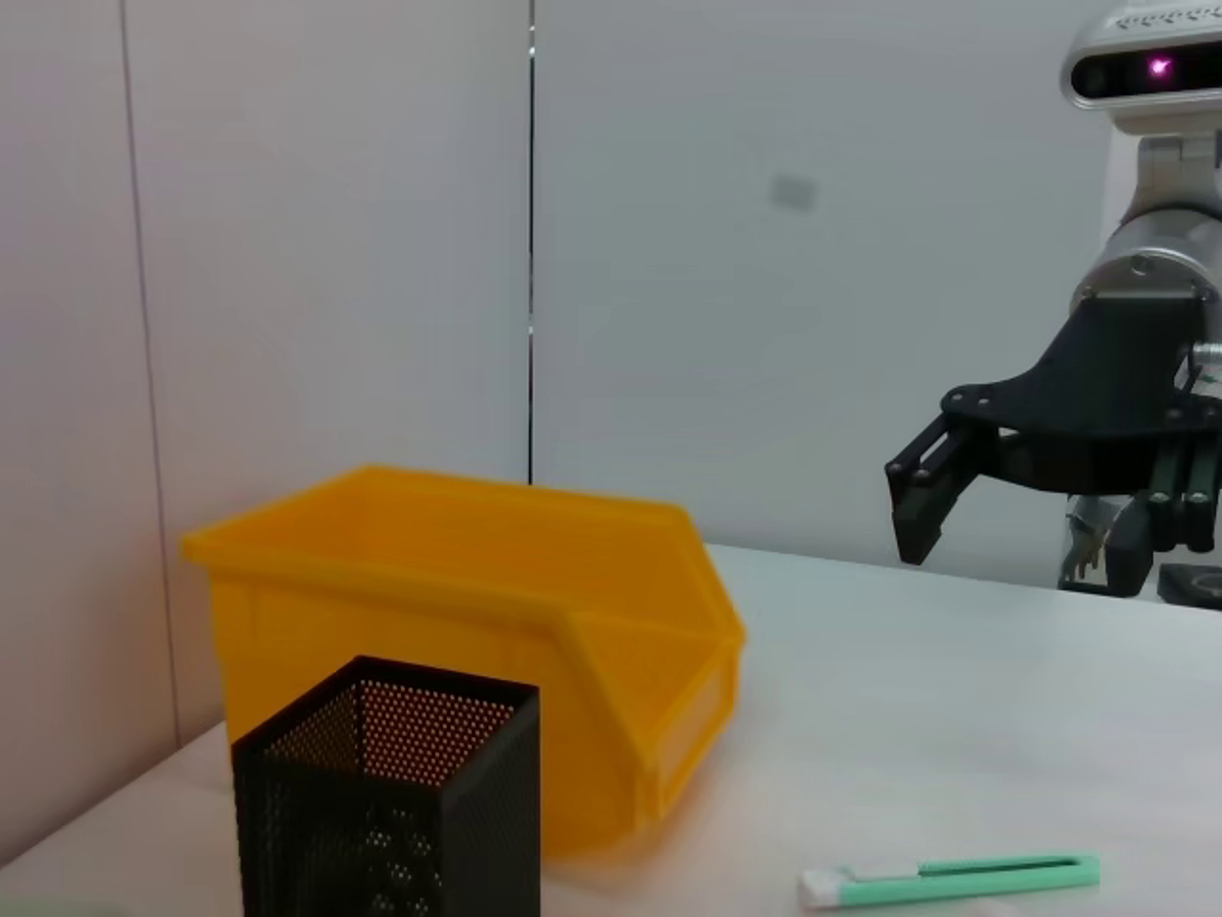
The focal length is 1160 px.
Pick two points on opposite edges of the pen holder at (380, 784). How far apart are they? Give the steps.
Real size ≈ 9.9 cm
Edge pixels: (233, 787), (539, 787)
Size in the image = 539 - 233 = 306 px
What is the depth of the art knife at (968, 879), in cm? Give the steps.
Real size ≈ 12.5 cm
Edge pixels: (801, 891), (1098, 871)
Size in the image = √((1098 - 801)² + (891 - 871)²) = 298 px
Distance = focal length × real size / size in the image = 1160 × 12.5 / 298 = 48.7 cm
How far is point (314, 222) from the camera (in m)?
0.636
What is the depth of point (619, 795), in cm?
45.7
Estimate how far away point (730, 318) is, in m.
0.862
